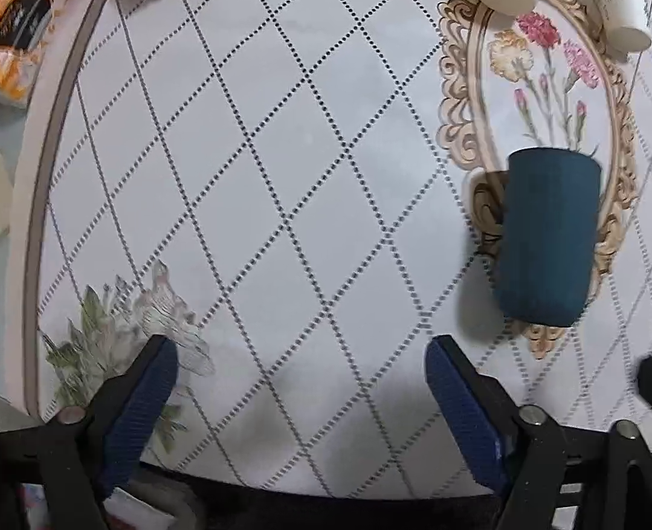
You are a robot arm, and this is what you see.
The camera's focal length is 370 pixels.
The picture puts pixel 446,148 at a depth of 24.2 cm.
The picture puts pixel 315,95 at a depth of 23.9 cm.
The picture puts pixel 353,448 at a depth of 24.6 cm.
The picture puts pixel 91,375 at a depth of 24.0 cm.
The picture puts pixel 390,118 at a depth of 24.1 cm.
The picture puts pixel 310,432 at a depth of 24.5 cm.
The camera sees pixel 515,444 at a depth of 7.1 cm.
The vector from pixel 315,95 to pixel 390,118 has a length of 5.5 cm.
